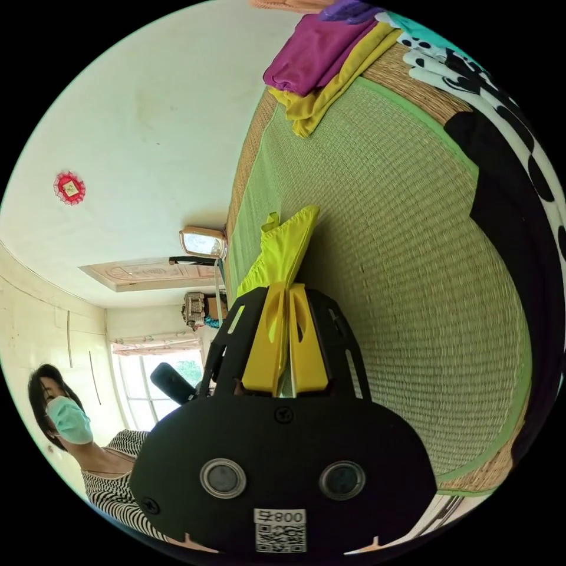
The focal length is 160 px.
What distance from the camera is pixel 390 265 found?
5.73 inches

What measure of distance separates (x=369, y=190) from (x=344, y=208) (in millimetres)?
45

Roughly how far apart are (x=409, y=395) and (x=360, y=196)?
228 millimetres

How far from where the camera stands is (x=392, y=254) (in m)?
0.143

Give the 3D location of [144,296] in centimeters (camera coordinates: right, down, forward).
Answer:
(-280.5, 18.2, 256.4)

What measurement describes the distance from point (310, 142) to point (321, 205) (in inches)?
5.51

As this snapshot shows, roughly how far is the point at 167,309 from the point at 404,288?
4343 millimetres

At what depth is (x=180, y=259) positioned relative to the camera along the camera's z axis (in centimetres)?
169.1

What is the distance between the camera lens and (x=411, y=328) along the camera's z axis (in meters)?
0.124

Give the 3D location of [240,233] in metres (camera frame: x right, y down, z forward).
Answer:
(-0.230, -0.287, 0.819)

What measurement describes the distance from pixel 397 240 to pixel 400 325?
3.31 inches

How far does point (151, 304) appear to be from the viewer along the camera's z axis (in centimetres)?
306.7

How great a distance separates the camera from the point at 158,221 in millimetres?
1047

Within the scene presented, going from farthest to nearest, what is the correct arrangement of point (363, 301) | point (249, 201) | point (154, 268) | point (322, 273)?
point (154, 268)
point (249, 201)
point (322, 273)
point (363, 301)

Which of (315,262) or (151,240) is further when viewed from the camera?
(151,240)

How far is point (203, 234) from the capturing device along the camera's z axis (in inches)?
49.74

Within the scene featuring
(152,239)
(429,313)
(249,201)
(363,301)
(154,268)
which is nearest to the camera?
(429,313)

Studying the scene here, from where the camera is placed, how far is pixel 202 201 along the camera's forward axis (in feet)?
3.317

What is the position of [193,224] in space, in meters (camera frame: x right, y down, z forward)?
(-0.779, -0.537, 1.223)

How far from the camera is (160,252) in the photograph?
4.836 feet

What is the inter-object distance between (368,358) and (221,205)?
4.294ft

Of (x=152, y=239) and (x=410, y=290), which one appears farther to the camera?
(x=152, y=239)

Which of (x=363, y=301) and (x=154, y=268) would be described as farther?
(x=154, y=268)
